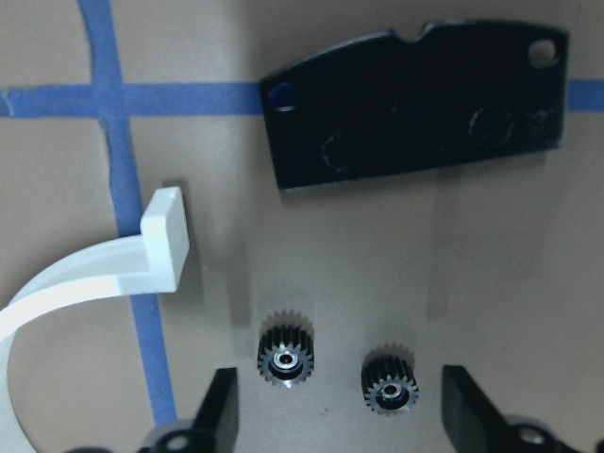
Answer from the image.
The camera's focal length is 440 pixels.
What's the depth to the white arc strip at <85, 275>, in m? approximately 0.138 meters
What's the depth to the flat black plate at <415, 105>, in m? approximately 0.129 meters
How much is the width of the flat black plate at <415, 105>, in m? approximately 0.038 meters
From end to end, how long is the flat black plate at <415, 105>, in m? approximately 0.089 meters
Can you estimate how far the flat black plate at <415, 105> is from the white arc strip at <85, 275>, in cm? approximately 11.5 centimeters
